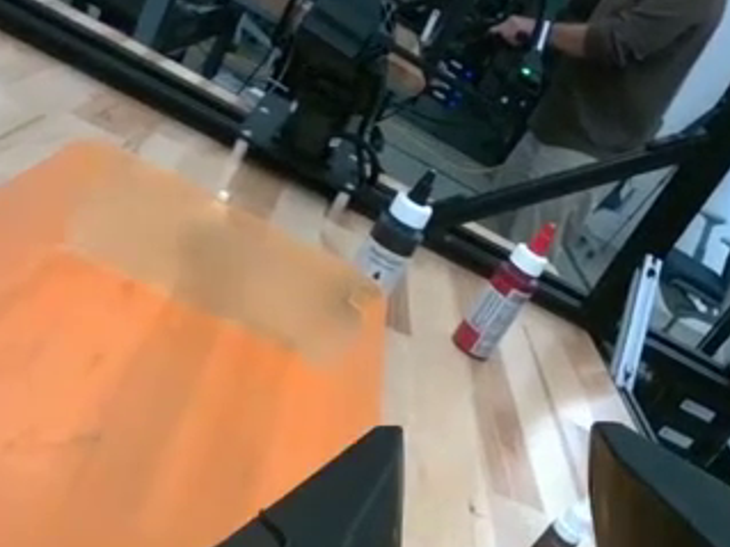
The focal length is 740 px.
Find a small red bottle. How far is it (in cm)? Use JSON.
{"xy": [488, 321], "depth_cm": 60.8}
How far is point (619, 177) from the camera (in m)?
0.777
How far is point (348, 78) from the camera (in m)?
0.677
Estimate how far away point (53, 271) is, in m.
0.412
